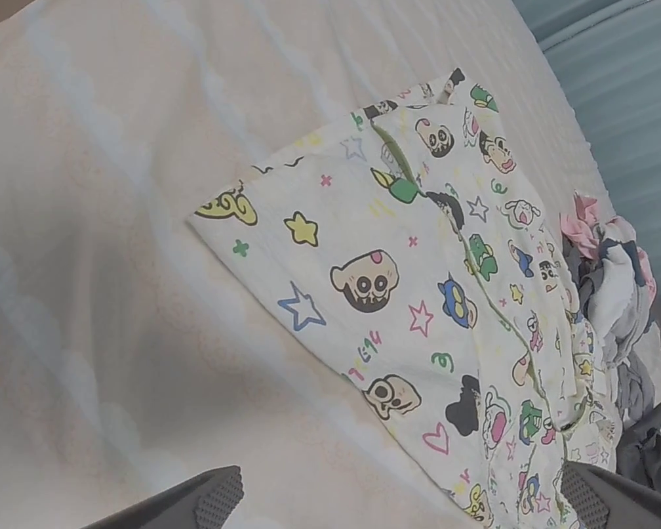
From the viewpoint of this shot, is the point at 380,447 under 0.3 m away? yep
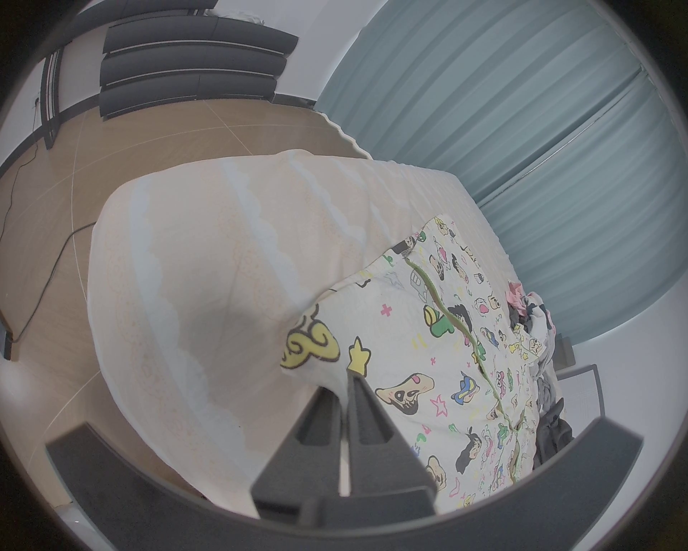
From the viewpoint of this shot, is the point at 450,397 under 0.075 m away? nope
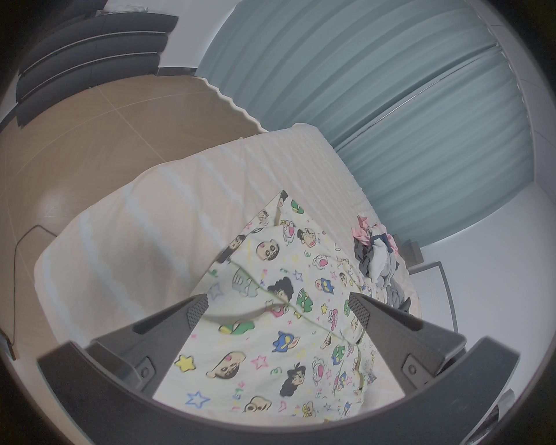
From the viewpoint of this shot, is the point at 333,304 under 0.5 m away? yep
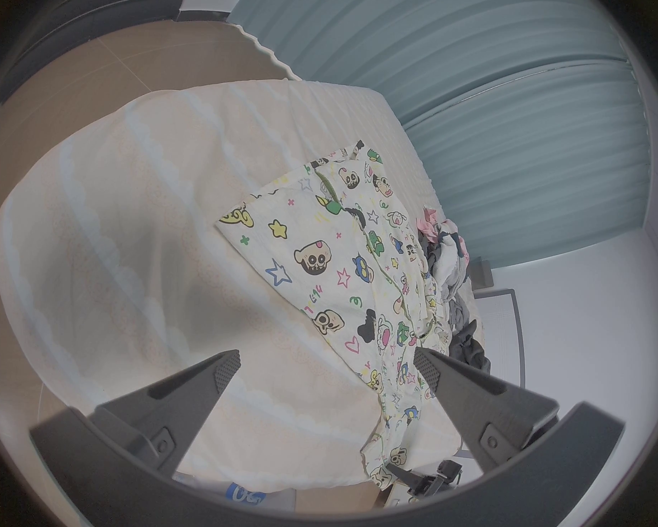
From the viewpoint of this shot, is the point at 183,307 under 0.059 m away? nope
